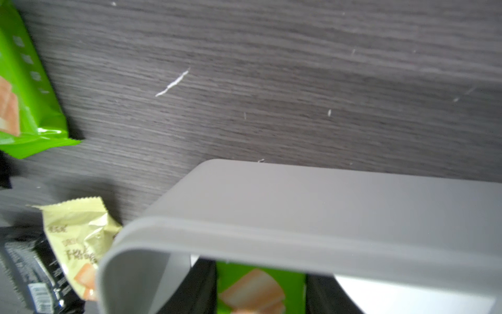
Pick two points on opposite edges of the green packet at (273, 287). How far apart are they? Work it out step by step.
True size ≈ 3.5 cm
Edge pixels: (217, 287), (305, 287)
Size in pixels = 305 - 217 = 88 px
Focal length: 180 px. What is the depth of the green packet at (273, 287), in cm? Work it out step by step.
Depth = focal length × true size / size in pixels = 180 × 3.5 / 88 = 7.2 cm
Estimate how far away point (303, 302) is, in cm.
6.9
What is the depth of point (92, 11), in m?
0.086
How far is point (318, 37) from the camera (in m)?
0.078
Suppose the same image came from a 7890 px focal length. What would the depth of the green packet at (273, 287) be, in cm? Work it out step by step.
Depth = focal length × true size / size in pixels = 7890 × 3.5 / 88 = 313.8 cm
